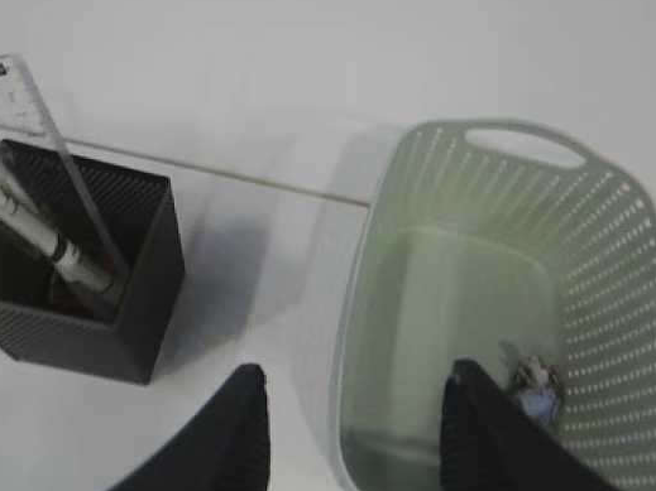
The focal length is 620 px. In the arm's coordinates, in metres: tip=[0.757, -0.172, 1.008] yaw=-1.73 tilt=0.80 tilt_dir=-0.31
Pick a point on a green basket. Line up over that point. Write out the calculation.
Green basket: at (492, 248)
Spot straight below the gripper: (279, 449)
Error right in the image ≈ 0.136 m
Error up in the image ≈ 0.126 m
Image right, in the arm's axes = (cos(yaw), sin(yaw)) = (cos(-1.73), sin(-1.73)) = (-0.159, -0.987)
Image up, in the arm's axes = (-sin(yaw), cos(yaw)) = (0.987, -0.159)
Move = error right * image right + error up * image up = 0.136 * (-0.159, -0.987) + 0.126 * (0.987, -0.159) = (0.103, -0.154) m
Goal = tip + move = (0.757, -0.172) + (0.103, -0.154) = (0.860, -0.326) m
Length of the move = sqrt(0.103^2 + (-0.154)^2) = 0.185 m
Lined up already (within 0.02 m)? 0.185 >= 0.02, so no
